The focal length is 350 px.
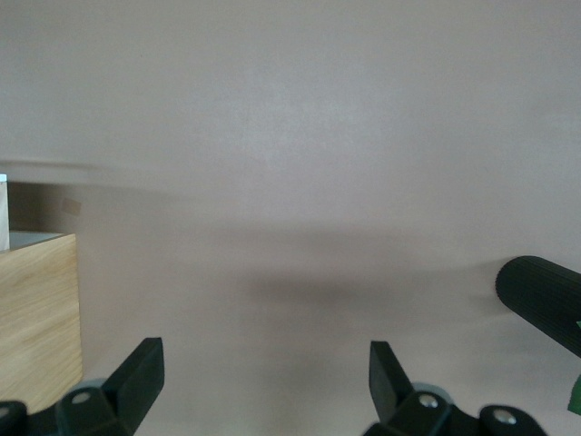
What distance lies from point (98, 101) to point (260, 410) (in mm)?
568

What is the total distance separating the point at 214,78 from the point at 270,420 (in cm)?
56.9

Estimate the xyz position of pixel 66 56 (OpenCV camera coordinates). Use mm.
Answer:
(-341, -245, 525)

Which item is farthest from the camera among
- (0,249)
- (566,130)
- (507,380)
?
(507,380)

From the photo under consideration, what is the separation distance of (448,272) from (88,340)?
60.7 centimetres

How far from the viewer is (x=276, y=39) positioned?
0.511 meters

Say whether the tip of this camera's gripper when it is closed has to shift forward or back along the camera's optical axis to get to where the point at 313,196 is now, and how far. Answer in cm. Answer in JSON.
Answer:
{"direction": "forward", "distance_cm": 38.0}

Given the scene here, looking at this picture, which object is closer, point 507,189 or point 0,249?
point 0,249

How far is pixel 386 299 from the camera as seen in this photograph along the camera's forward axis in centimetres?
56.5

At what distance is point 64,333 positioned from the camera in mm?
555

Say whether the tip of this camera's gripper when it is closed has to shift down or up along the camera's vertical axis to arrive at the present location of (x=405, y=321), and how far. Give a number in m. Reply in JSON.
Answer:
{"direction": "down", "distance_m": 0.106}

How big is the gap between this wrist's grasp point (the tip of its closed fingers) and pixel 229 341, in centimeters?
45.4

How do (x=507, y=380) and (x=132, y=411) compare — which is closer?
(x=132, y=411)

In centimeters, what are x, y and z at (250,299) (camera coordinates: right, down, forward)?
(-6.9, 13.0, 57.2)

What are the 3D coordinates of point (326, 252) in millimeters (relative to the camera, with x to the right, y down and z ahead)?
(53, 52, 556)

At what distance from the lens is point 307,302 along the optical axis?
570 mm

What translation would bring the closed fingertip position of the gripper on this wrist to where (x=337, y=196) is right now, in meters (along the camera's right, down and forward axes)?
(0.079, -0.095, 0.379)

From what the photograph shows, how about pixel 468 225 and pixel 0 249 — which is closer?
pixel 0 249

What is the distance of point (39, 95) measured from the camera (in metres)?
0.534

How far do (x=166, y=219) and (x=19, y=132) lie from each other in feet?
0.867

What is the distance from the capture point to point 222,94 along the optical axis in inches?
20.68

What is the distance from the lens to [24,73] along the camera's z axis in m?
0.530

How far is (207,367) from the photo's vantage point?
59.2 cm

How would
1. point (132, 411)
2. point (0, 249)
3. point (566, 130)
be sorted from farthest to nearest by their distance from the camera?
point (566, 130) > point (0, 249) > point (132, 411)

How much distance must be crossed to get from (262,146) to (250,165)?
0.035 meters

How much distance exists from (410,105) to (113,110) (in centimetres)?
44.9

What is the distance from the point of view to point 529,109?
51.5 centimetres
